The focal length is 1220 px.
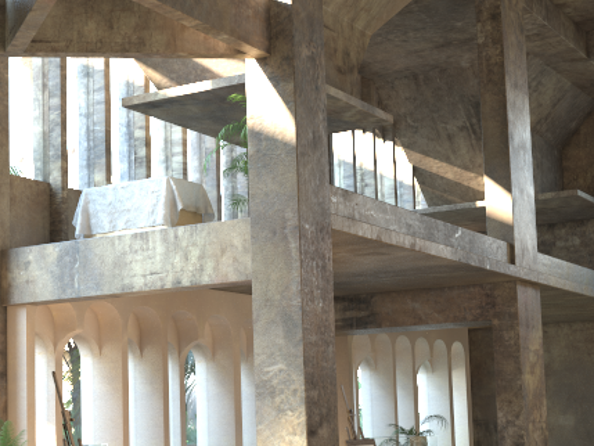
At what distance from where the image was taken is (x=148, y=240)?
1430cm

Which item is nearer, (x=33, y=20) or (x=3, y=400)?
(x=33, y=20)

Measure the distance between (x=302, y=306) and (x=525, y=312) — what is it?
7627 mm

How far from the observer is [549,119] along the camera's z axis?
2705cm

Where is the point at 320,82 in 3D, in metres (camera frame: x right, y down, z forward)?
(0.26, -1.56, 13.64)

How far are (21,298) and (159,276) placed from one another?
2.14 meters

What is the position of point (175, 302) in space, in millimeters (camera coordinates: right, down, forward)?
(-1824, 1196, 18135)

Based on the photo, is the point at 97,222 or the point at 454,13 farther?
the point at 454,13

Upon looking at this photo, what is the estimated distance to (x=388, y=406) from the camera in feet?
80.3

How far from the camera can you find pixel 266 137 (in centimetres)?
1320

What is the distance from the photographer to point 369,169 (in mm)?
25339

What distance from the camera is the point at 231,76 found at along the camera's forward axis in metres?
16.1

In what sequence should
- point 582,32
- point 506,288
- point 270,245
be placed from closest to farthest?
1. point 270,245
2. point 506,288
3. point 582,32

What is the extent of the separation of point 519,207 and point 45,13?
33.4 ft

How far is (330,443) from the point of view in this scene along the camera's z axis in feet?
42.4

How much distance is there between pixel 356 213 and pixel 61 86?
4.78 metres

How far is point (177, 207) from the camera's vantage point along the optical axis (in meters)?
15.0

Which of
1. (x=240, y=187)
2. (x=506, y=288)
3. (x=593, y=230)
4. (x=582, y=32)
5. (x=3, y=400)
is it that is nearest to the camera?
(x=3, y=400)

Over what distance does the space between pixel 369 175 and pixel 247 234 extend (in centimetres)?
1193

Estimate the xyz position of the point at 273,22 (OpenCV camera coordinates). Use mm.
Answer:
(-259, -2171, 13345)

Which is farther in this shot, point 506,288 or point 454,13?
point 454,13

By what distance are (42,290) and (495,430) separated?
16197 millimetres

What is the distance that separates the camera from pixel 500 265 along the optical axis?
18.2m
